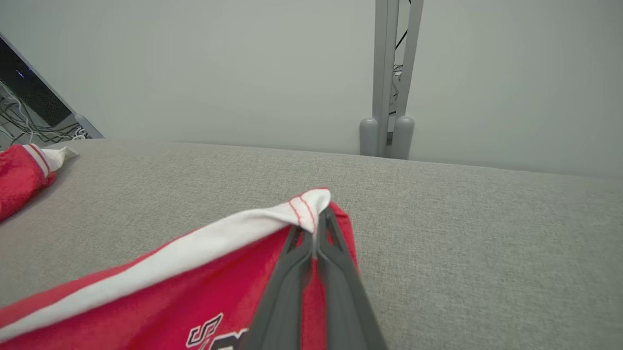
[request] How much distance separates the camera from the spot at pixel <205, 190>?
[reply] Approximately 10.3 inches.
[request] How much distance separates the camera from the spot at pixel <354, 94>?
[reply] Approximately 19.0 inches.
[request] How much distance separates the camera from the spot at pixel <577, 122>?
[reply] Approximately 15.5 inches.
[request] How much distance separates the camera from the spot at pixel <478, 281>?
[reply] Approximately 6.3 inches.
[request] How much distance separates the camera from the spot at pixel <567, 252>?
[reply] Approximately 6.5 inches.
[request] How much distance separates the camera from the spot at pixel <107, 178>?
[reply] Approximately 12.1 inches.
